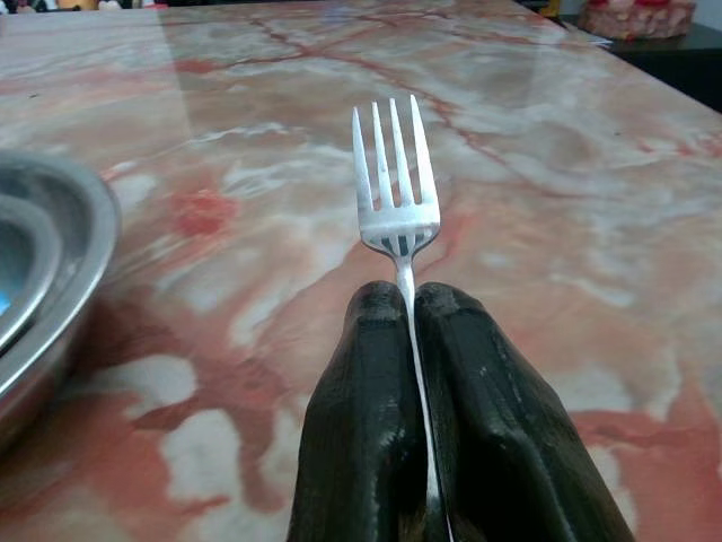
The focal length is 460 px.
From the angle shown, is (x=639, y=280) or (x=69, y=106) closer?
(x=639, y=280)

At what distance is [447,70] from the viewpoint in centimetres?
41.7

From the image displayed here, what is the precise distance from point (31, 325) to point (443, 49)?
1.517 ft

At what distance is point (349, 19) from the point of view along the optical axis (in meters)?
0.611

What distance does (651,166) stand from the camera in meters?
0.262

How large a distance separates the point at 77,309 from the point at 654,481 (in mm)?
159

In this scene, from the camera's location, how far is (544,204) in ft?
0.763

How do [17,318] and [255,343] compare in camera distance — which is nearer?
[17,318]

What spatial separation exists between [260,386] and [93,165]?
0.700ft

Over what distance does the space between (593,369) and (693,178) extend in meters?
0.165

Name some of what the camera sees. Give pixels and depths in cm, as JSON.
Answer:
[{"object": "fork", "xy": [401, 221], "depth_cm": 12.8}]

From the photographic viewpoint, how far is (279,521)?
118mm

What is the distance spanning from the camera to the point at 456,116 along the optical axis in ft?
1.077

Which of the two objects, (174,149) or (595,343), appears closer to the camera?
(595,343)

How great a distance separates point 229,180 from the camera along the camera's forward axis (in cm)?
26.2

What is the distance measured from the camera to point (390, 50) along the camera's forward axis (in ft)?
1.563

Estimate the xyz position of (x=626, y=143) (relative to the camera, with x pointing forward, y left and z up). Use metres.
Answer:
(0.285, -0.167, 0.076)

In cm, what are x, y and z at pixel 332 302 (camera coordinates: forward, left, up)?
(17.9, 1.1, -1.4)
